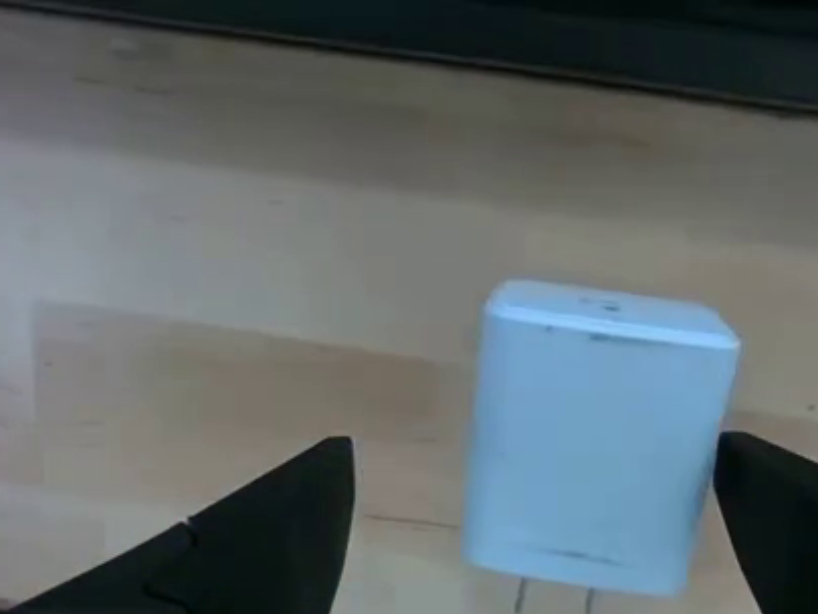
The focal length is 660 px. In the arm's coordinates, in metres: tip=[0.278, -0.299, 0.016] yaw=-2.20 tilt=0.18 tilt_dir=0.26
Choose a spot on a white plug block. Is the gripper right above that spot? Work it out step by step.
White plug block: pixel (598, 437)
Going straight down, the gripper lands at: (553, 470)
Offset right in the image ~ 0.007 m
Offset up in the image ~ 0.009 m
Image right, in the arm's axes = (cos(yaw), sin(yaw)) = (cos(-2.20), sin(-2.20)) = (-0.589, -0.808)
Image up, in the arm's axes = (-sin(yaw), cos(yaw)) = (0.808, -0.589)
Move = offset right * image right + offset up * image up = 0.007 * (-0.589, -0.808) + 0.009 * (0.808, -0.589) = (0.003, -0.011) m
Target = tip + move = (0.278, -0.299) + (0.003, -0.011) = (0.281, -0.310) m
Length of the move = sqrt(0.003**2 + (-0.011)**2) = 0.011 m
Lined up (within 0.02 m)? 0.011 < 0.02, so yes
